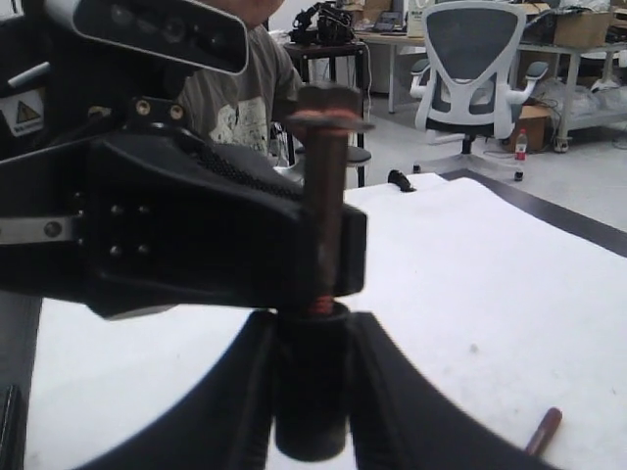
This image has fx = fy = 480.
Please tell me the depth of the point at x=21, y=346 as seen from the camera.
44.3 cm.
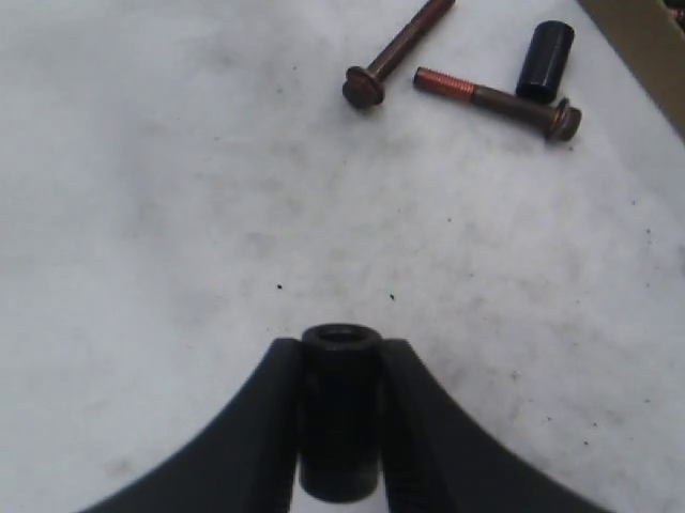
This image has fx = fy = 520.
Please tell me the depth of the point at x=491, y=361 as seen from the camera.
21.6 cm.
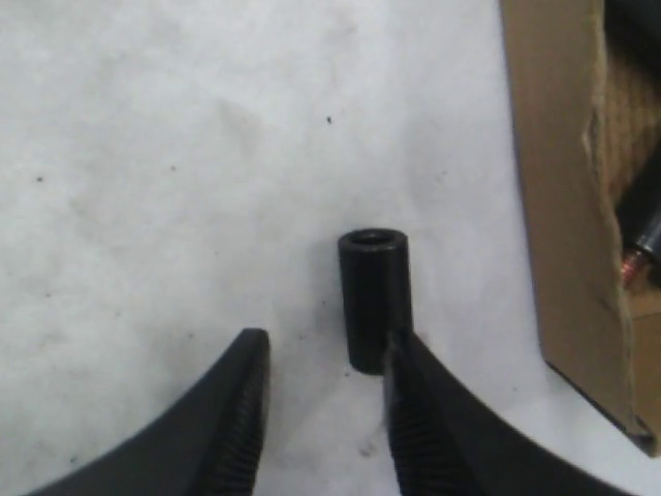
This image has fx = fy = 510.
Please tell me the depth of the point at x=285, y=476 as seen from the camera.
14.7 cm.
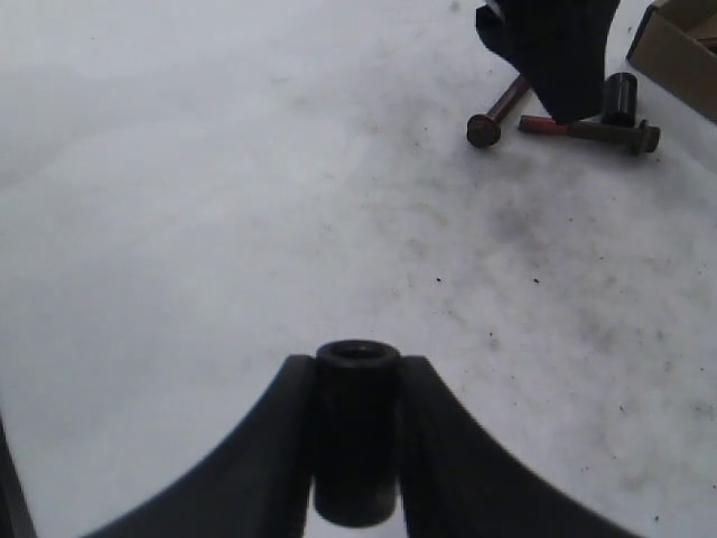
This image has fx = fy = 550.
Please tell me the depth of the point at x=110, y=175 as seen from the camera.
32.2 cm.
